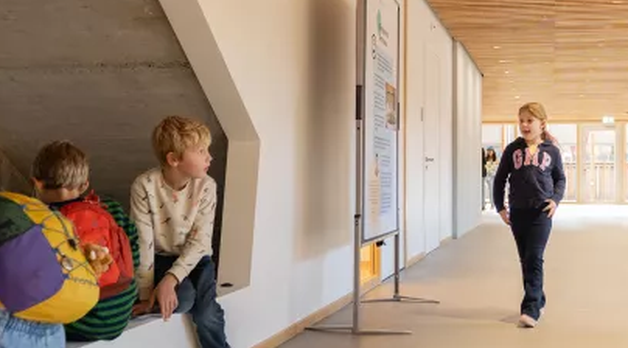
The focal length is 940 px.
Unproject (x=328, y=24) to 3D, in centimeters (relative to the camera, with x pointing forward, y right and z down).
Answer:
(539, 9, -87)

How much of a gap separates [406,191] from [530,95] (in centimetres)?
1349

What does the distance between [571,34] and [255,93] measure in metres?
9.01

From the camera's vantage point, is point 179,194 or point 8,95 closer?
point 179,194

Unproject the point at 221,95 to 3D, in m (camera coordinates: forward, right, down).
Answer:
(3.83, -0.37, -0.32)

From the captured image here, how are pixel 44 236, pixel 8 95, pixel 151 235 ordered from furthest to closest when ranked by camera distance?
pixel 8 95 > pixel 151 235 > pixel 44 236

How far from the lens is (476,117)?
50.8 feet

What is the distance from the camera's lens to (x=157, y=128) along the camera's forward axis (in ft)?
10.9

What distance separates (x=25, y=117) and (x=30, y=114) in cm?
3

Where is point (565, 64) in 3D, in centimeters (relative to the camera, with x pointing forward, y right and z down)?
(1529, 417, -182)

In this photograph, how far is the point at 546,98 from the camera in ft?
71.8

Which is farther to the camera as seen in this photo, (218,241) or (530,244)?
(530,244)

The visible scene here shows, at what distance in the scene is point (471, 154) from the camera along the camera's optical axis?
14547mm

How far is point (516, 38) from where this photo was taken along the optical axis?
1240 cm

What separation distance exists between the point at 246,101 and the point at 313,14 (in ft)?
4.27

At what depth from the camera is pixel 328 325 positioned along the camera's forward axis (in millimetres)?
4991

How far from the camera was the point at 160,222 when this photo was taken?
3335mm

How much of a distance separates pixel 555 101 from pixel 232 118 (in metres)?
20.0

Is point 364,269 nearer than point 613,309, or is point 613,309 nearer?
point 613,309

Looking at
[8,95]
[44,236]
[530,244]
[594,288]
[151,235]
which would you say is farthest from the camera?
[594,288]

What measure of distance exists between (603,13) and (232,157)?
7649 mm

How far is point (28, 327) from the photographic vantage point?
90.9 inches

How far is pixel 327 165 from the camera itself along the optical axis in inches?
210
